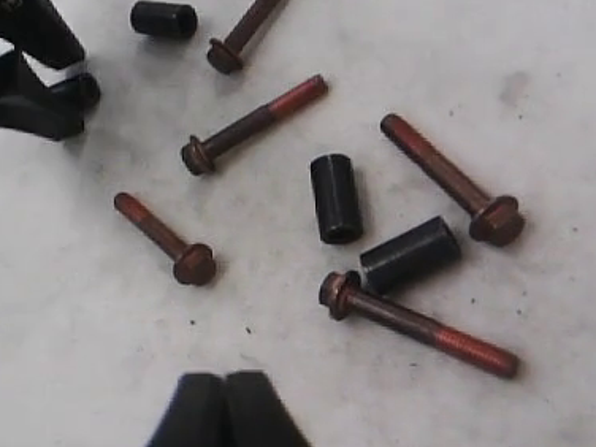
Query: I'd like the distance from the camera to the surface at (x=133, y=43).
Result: 0.422 m
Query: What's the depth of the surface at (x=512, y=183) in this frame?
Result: 0.302 m
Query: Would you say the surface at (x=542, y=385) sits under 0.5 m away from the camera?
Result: Yes
